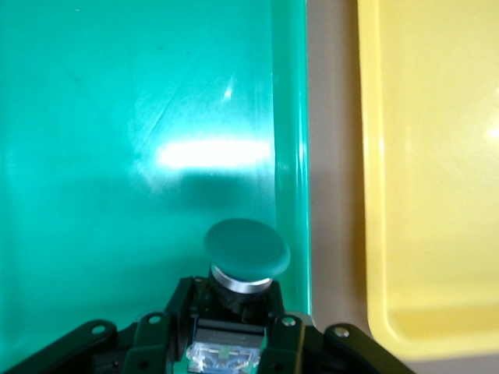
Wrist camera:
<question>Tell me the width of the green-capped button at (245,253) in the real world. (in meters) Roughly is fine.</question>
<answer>About 0.04 meters, judging by the image.</answer>
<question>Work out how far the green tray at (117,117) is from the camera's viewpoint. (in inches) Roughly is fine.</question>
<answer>Approximately 9 inches.</answer>
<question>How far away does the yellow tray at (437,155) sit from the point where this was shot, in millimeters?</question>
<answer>Estimated at 247 millimeters.</answer>
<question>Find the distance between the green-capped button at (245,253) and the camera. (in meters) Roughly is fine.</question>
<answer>Estimated at 0.13 meters.</answer>
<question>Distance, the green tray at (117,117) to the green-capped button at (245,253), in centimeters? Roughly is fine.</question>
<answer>Close to 16 centimeters.</answer>
